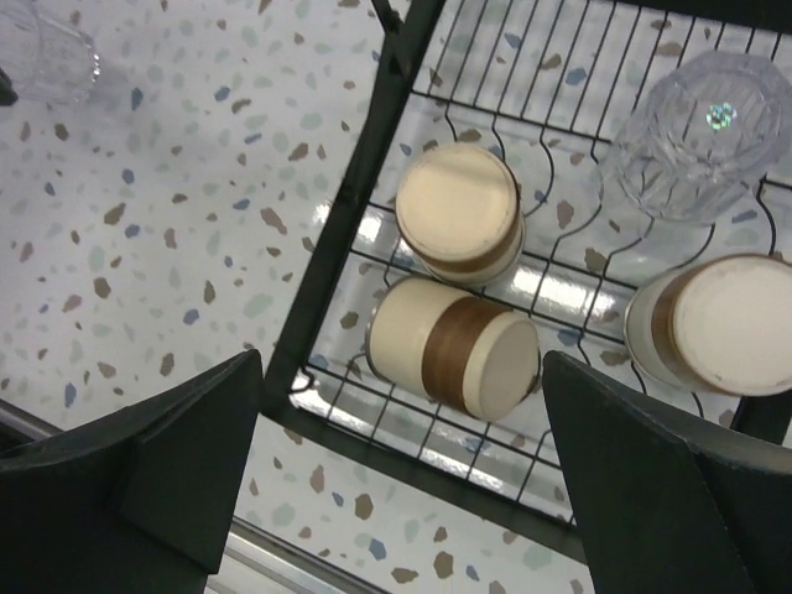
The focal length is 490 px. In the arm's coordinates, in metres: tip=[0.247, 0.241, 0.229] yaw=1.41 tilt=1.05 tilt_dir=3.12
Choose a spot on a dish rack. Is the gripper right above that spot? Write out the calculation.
Dish rack: pixel (537, 81)
Spot straight below the gripper: (454, 370)
Gap right in the image ≈ 0.054 m
Gap up in the image ≈ 0.217 m
Image right, in the arm's axes = (cos(yaw), sin(yaw)) = (cos(1.41), sin(1.41)) = (0.160, 0.987)
Image up, in the arm's axes = (-sin(yaw), cos(yaw)) = (-0.987, 0.160)
Move = gap right × image right + gap up × image up = 0.054 × (0.160, 0.987) + 0.217 × (-0.987, 0.160) = (-0.206, 0.088) m
Goal = tip + move = (0.247, 0.241) + (-0.206, 0.088) = (0.041, 0.329) m
Length of the move = √((-0.206)² + 0.088²) = 0.224 m
Lined up (within 0.02 m)? 0.224 ≥ 0.02, so no
